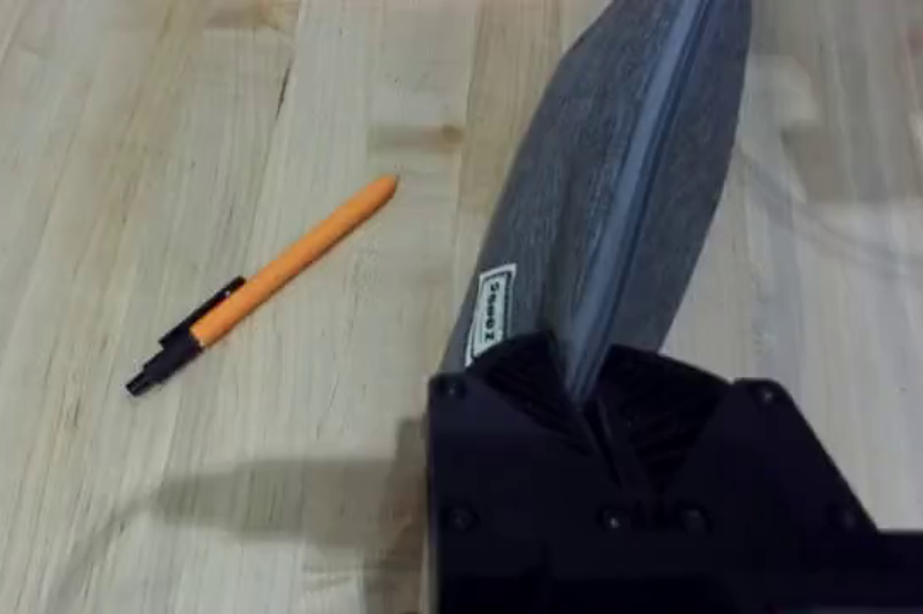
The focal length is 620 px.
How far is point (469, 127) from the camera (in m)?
0.306
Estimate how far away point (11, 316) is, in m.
0.266
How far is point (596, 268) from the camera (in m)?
0.180
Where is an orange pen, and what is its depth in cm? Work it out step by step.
Pixel: (203, 328)
Edges: (128, 388), (390, 177)
Apparent span = √((390 − 128)² + (388 − 177)²) = 336 px
Actual span ≈ 14.3 cm
Depth = focal length × actual span ÷ apparent span = 620 × 14.3 ÷ 336 = 26.4 cm
